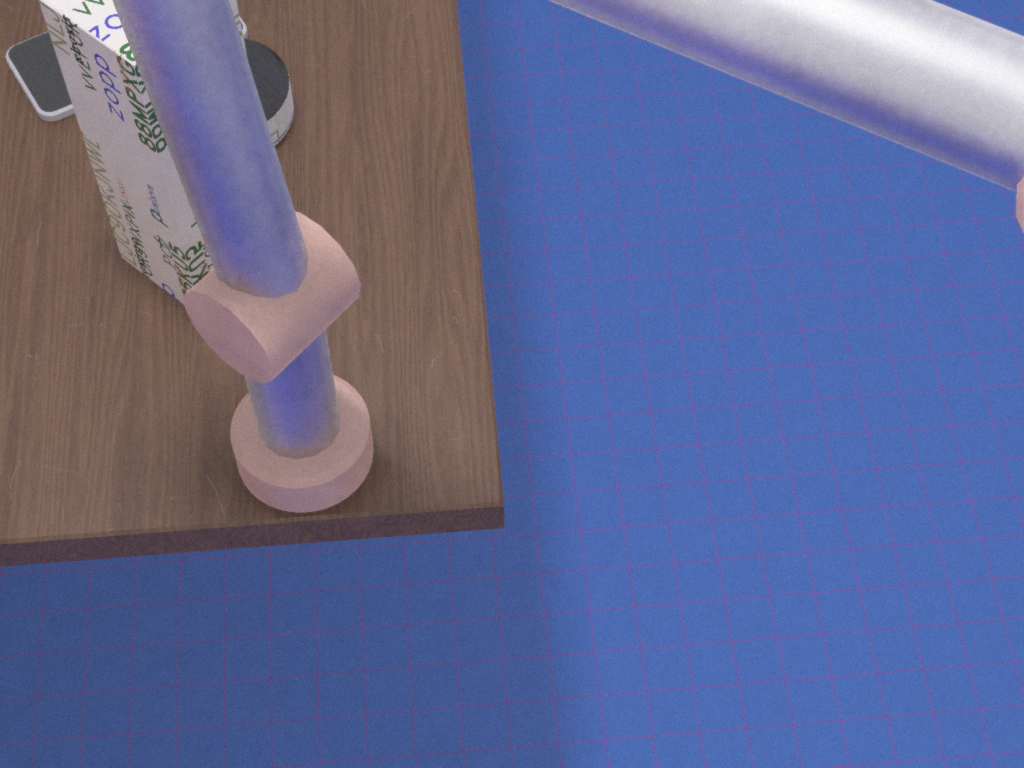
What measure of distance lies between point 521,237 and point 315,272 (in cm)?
107.9

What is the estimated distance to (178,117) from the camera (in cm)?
70.6

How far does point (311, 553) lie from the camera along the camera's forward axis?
166.2cm

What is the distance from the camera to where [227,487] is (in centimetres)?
94.5

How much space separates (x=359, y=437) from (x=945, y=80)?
1.559ft

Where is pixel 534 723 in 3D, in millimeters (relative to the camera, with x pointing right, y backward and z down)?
(21, -1565, 314)

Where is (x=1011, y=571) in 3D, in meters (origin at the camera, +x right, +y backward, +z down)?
(0.488, -1.649, 0.183)

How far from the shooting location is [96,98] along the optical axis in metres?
0.888

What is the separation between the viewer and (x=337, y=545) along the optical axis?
1666 mm

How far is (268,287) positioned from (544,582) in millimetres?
899

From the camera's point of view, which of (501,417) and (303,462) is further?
(501,417)

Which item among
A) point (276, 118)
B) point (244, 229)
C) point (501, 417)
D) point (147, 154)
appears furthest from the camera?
point (501, 417)

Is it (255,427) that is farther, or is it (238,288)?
(255,427)

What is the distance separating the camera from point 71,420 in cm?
96.9

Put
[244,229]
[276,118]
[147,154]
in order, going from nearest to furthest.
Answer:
[244,229] → [147,154] → [276,118]

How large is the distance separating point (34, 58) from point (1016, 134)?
0.772 metres

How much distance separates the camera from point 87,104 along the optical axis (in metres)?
0.902

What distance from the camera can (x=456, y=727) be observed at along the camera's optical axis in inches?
61.54

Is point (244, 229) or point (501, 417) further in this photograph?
point (501, 417)

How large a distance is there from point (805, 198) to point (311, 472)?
111.7 cm

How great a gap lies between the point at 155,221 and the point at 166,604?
758 millimetres

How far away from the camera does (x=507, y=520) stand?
168.1 cm

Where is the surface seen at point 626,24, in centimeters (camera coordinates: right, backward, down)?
(3.7, -55.1, -11.7)
